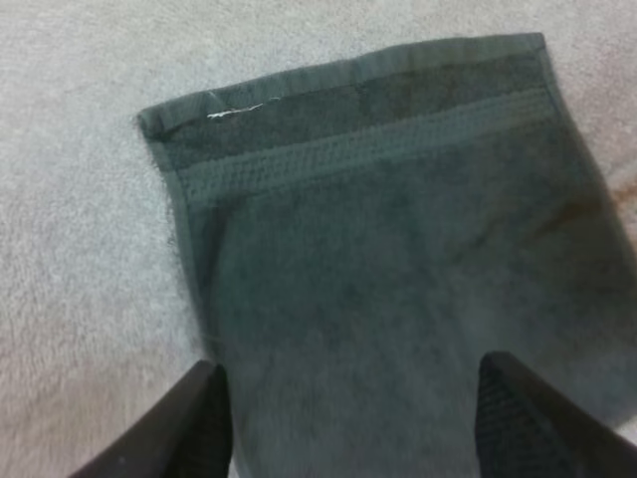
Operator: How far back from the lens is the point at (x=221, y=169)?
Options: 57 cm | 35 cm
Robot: 35 cm
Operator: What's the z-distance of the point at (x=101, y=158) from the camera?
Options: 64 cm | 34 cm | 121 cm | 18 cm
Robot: 34 cm
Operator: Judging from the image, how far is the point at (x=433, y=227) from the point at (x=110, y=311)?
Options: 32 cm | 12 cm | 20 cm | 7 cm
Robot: 20 cm
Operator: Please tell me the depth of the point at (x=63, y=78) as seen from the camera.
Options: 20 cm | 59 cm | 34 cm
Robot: 34 cm
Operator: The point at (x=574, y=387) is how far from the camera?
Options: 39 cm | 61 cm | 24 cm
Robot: 39 cm
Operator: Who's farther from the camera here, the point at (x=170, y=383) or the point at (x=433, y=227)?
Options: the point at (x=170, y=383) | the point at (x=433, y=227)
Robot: the point at (x=433, y=227)
